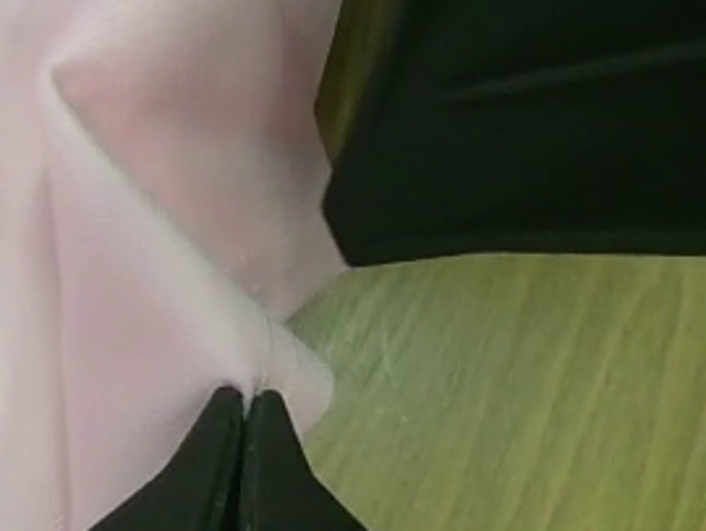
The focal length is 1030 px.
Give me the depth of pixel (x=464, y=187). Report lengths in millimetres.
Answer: I'd estimate 151 millimetres.
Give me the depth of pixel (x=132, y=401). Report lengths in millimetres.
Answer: I'd estimate 177 millimetres.
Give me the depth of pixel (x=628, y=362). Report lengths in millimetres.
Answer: I'd estimate 235 millimetres.
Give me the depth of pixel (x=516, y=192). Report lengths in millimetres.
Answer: I'd estimate 147 millimetres.
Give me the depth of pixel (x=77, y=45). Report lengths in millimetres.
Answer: I'd estimate 192 millimetres.
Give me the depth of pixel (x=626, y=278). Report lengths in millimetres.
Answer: I'd estimate 237 millimetres.
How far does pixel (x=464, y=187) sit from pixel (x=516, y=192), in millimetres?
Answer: Approximately 8 millimetres.
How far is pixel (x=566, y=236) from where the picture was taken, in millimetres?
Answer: It's about 141 millimetres away.
